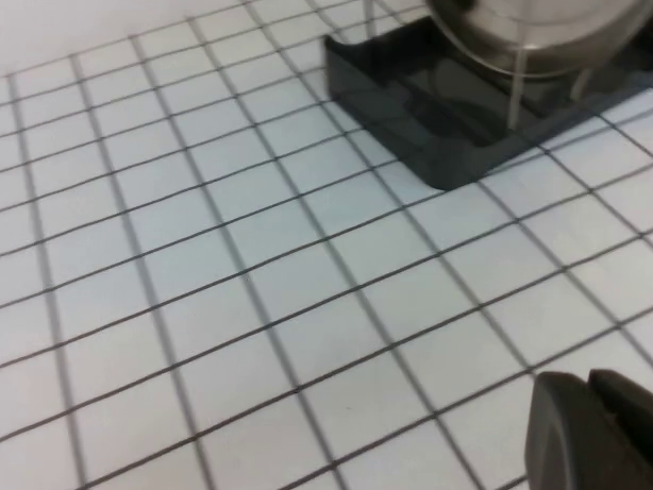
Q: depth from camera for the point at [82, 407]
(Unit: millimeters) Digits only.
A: 296
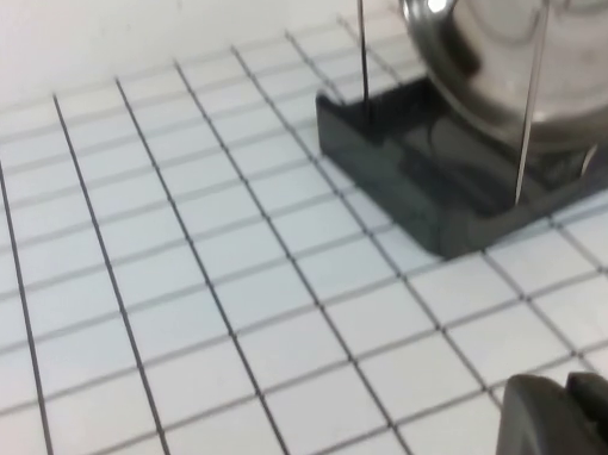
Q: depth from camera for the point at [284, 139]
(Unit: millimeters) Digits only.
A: 484
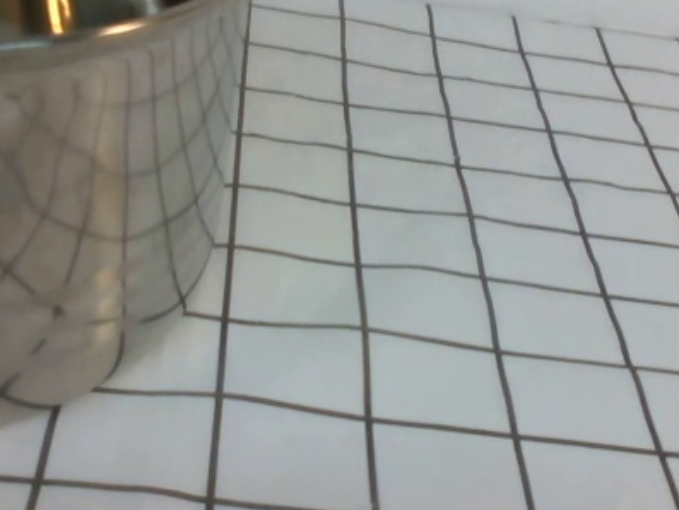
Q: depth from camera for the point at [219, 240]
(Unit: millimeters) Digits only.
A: 380
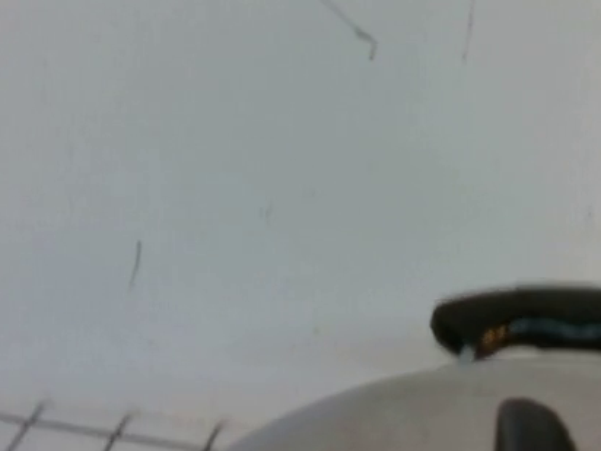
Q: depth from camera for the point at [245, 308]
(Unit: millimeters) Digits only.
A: 422
